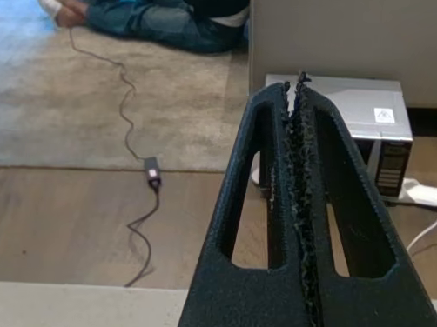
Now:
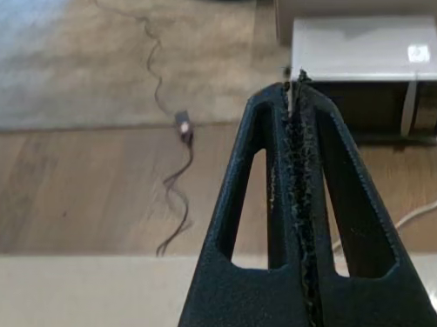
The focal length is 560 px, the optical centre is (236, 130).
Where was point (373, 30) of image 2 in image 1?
[342, 91]
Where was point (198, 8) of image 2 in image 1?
[173, 58]
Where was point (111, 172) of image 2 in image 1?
[76, 213]
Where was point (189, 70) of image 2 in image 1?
[161, 118]
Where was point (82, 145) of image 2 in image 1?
[48, 184]
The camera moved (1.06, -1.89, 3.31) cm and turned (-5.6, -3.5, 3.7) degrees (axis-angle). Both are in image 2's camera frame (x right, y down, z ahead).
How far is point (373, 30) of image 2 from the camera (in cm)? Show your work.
Same point in image 1: (342, 91)
Lens distortion: small
With the camera's turn undone = (342, 91) rotated by (5.6, 3.5, -3.7) degrees = (375, 26)
Disparity in y = 26 - 30 = -4 px, too small to triangulate
Depth by eye ≈ 192.2 cm
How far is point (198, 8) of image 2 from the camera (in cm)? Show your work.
Same point in image 1: (173, 58)
Lens distortion: small
With the camera's turn undone = (173, 58) rotated by (5.6, 3.5, -3.7) degrees = (200, 5)
Disparity in y = 5 - 8 = -3 px, too small to triangulate
Depth by eye ≈ 259.9 cm
